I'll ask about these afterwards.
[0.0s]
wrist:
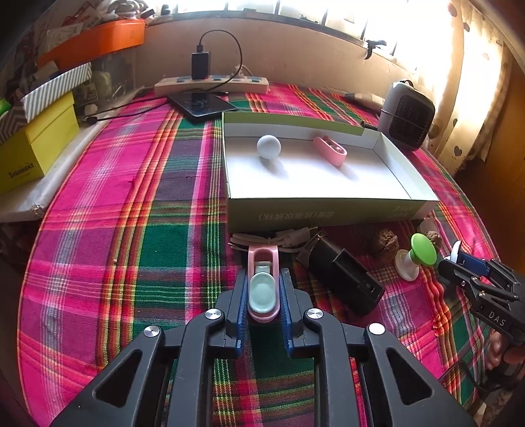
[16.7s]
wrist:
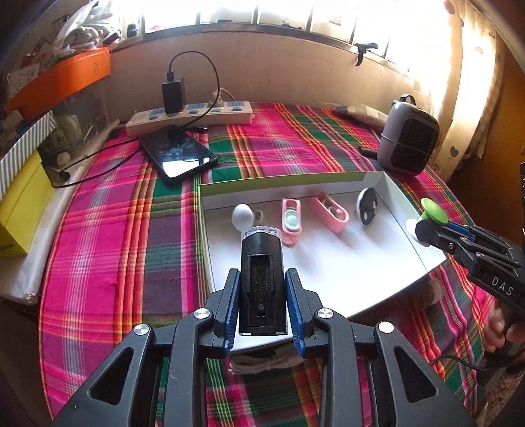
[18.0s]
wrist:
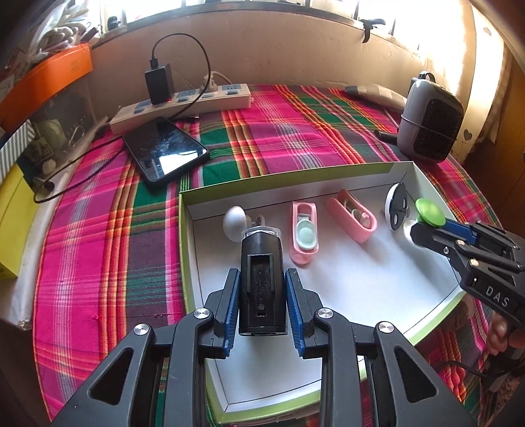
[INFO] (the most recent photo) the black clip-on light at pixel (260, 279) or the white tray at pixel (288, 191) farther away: white tray
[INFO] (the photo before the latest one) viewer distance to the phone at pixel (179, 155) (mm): 257
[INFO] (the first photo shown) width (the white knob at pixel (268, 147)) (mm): 25
